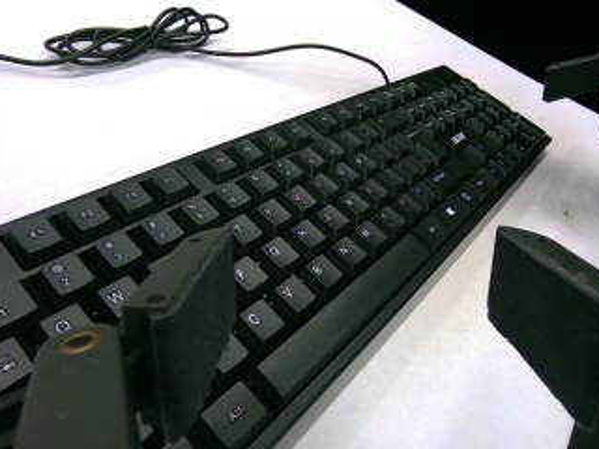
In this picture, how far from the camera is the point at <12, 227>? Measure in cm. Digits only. 15.7
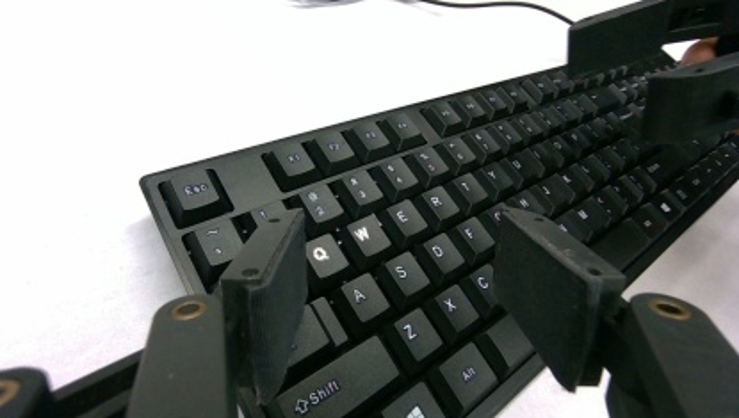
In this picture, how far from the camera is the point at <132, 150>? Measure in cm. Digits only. 15.2
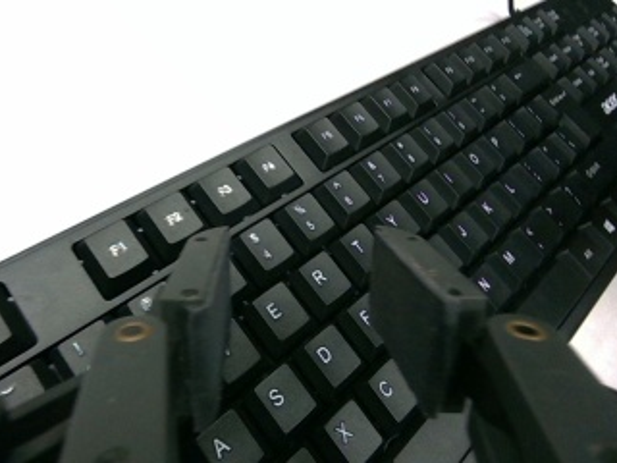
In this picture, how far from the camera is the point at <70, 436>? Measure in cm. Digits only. 4.5
